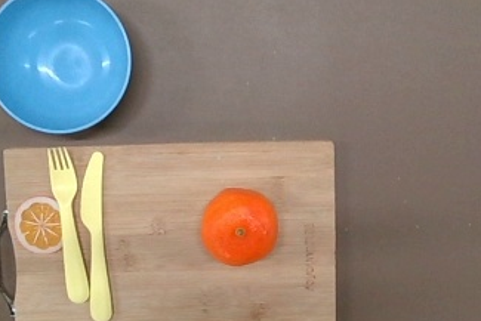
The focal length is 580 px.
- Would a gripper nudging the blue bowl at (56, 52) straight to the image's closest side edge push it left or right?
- Left.
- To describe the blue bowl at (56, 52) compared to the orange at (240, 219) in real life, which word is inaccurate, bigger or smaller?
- Smaller.
